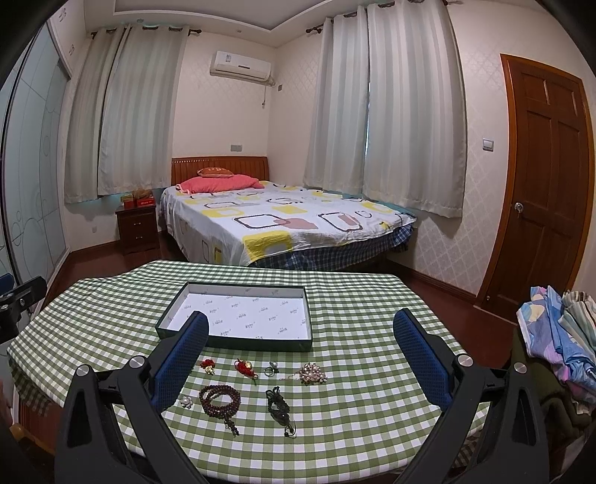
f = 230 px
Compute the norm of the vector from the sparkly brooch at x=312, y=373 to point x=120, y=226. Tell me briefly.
Estimated: 2.40 metres.

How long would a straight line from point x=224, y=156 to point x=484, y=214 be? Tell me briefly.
2.96 metres or so.

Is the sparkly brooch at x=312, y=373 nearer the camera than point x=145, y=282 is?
yes

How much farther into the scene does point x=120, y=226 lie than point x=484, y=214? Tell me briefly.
0.52 metres more distance.

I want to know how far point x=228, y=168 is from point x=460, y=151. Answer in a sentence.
It comes to 2.63 metres.

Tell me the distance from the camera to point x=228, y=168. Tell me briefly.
Close to 2.77 metres.

